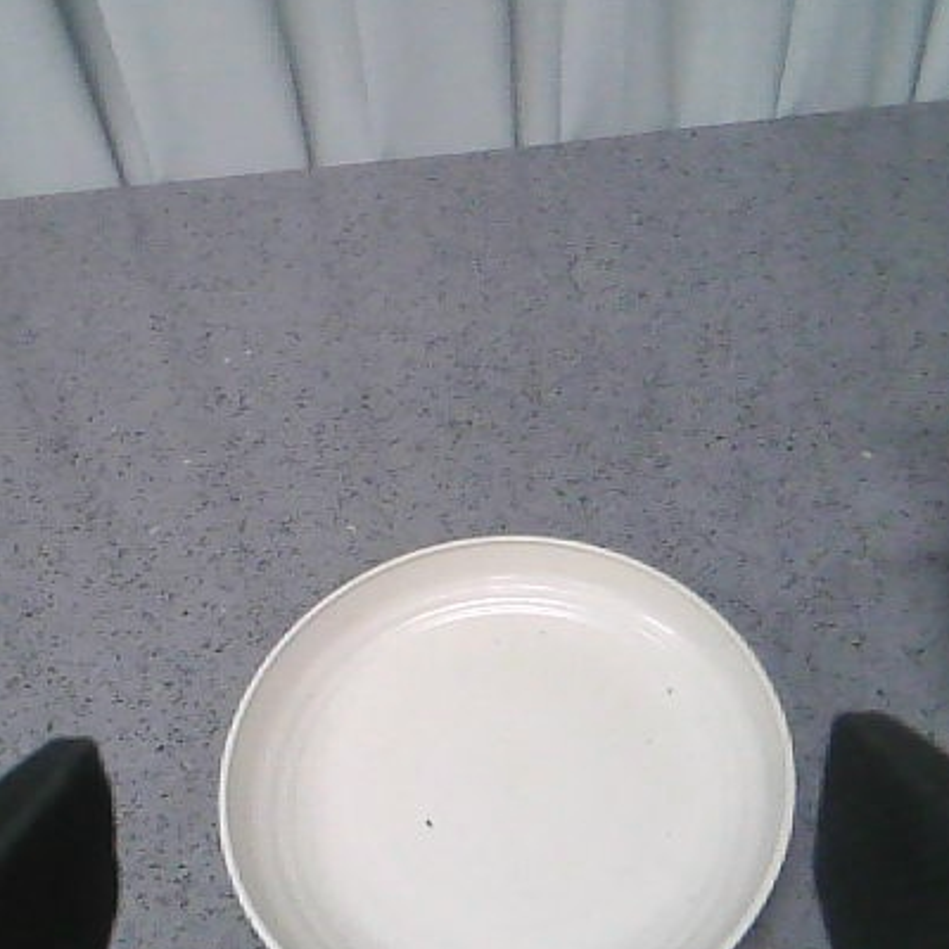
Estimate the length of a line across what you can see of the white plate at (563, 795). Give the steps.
Physical size ≈ 19.0 cm
Edges: (219, 795), (793, 795)
Size in pixels = 793 − 219 = 574 px
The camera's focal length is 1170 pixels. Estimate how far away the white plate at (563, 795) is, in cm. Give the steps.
Distance = focal length × physical size / size in pixels = 1170 × 19.0 / 574 = 38.7 cm
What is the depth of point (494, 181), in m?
0.70
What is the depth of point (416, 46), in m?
0.68
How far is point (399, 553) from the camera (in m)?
0.50
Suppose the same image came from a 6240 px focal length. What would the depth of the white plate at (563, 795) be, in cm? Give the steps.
Distance = focal length × physical size / size in pixels = 6240 × 19.0 / 574 = 206.6 cm
